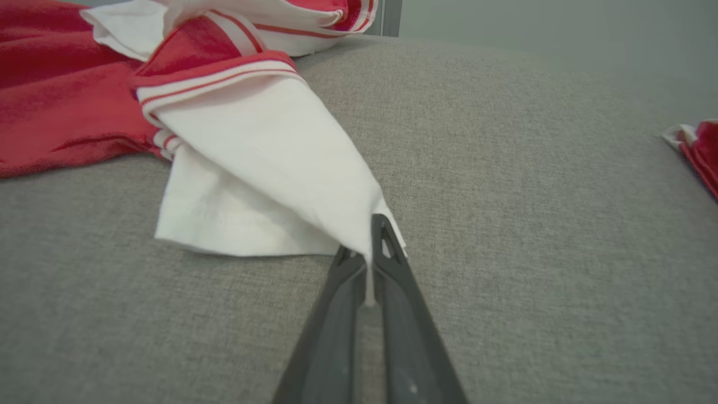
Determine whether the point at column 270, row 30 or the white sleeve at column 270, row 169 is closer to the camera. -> white sleeve at column 270, row 169
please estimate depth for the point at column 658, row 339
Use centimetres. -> 10
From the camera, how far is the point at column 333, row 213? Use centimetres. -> 10
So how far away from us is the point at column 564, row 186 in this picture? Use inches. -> 5
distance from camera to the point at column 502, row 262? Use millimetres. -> 112
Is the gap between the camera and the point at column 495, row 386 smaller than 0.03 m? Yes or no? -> No.
